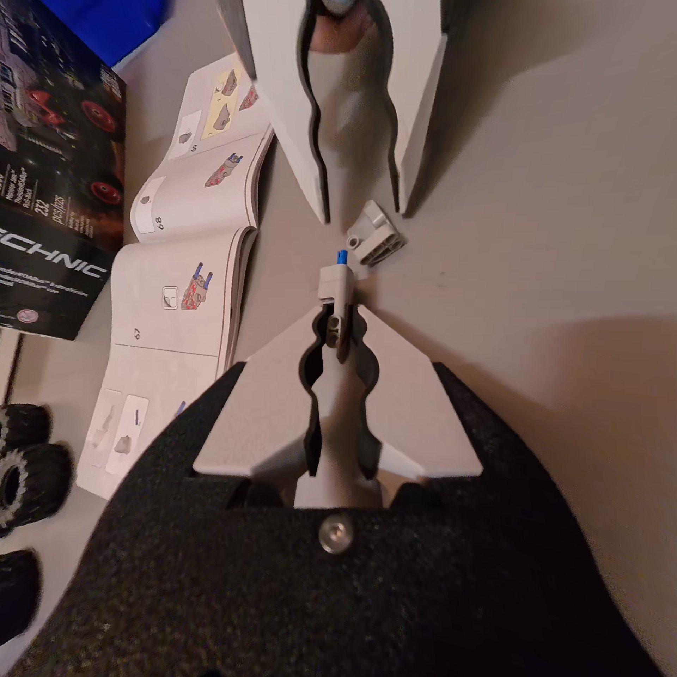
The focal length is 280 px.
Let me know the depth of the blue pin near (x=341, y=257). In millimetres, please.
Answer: 138 mm.
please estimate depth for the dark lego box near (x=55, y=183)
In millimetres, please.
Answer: 231 mm.
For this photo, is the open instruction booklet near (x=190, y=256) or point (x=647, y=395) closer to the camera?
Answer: Point (x=647, y=395).
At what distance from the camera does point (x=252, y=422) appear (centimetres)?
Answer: 7.5 cm.
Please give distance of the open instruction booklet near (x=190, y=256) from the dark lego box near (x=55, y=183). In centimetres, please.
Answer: 14.7 cm.
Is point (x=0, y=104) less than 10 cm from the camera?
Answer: No.
